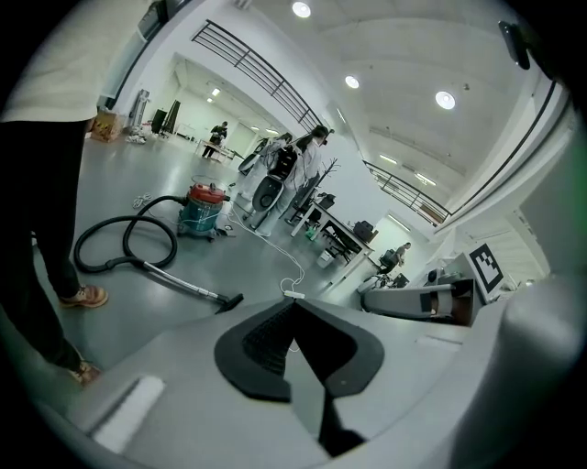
<question>How far does the camera sit from the nozzle at column 230, row 302? Give it in feet.</question>
<answer>About 2.5 feet from the camera.</answer>
<question>Which of the red-topped canister at column 202, row 209 or the wand at column 178, row 278 is the shorter distance from the camera?</question>
<answer>Looks like the wand.</answer>
<question>please estimate depth for the spot at pixel column 320, row 283
Give it in feet.</question>
<answer>5.7 feet.</answer>
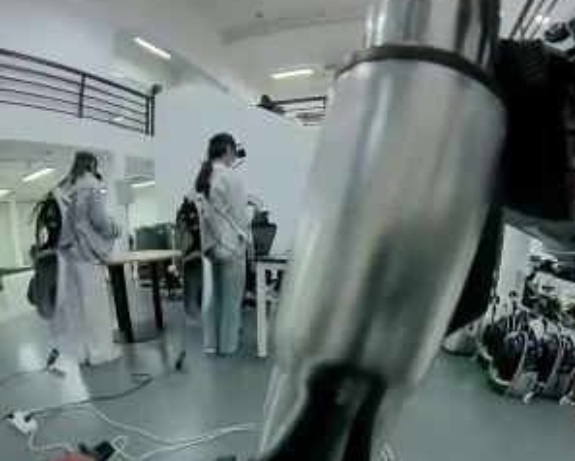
<question>How far does the camera sit from the spot at pixel column 179, row 122? Give it in feet.</question>
<answer>About 16.5 feet from the camera.</answer>
<question>Which of the spot at pixel column 453, row 355 or the spot at pixel column 84, row 367 is the shorter distance from the camera?</question>
<answer>Looks like the spot at pixel column 84, row 367.</answer>
<question>please estimate depth for the spot at pixel column 510, row 245
Give it in feet.</question>
<answer>9.1 feet.</answer>
